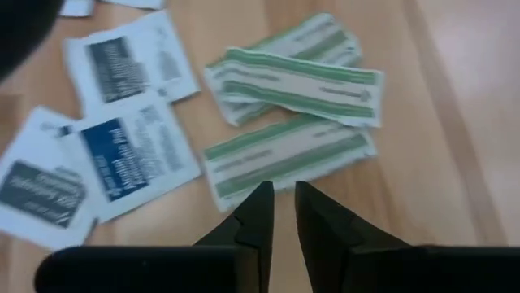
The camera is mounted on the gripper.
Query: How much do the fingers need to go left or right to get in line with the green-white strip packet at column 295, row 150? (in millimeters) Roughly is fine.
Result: 7 millimeters right
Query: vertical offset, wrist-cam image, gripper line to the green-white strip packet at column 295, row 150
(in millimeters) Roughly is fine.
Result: 9 millimeters up
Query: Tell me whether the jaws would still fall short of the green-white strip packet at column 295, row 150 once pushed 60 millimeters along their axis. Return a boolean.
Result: False
